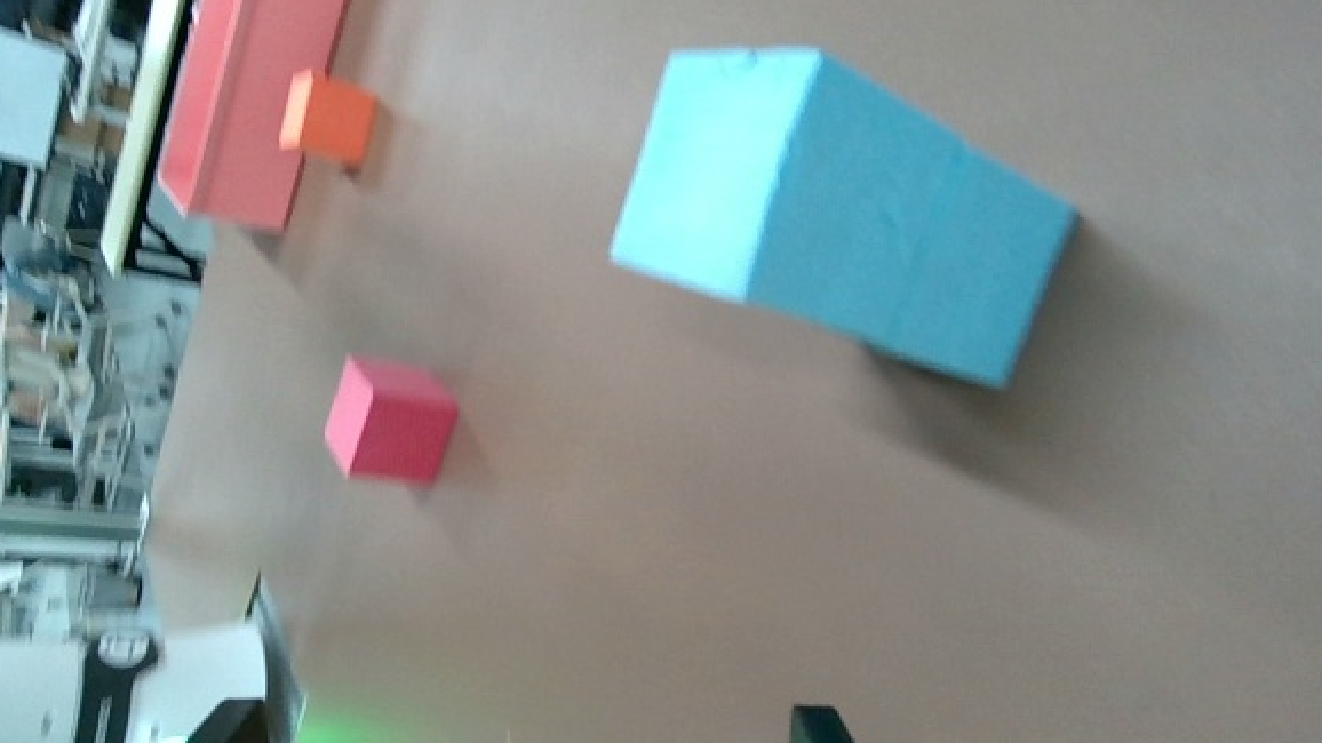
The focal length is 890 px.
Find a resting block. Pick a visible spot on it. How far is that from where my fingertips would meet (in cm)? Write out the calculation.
Where the fingertips would meet: at (537, 723), depth ≈ 16.4 cm
Resting block: at (797, 190), depth ≈ 21.1 cm
Ahead = object depth - fingertip depth = 21.1 - 16.4 = 4.7 cm
Right of the fingertips ≈ 5.9 cm
Down from the fingertips ≈ -11.0 cm
Straight-line distance = √(ahead² + right² + down²) = √(4.7² + 5.9² + (-11.0)²) = 13.3 cm
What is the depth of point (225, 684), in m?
0.73
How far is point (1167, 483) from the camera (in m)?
0.24
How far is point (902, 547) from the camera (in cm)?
30.3
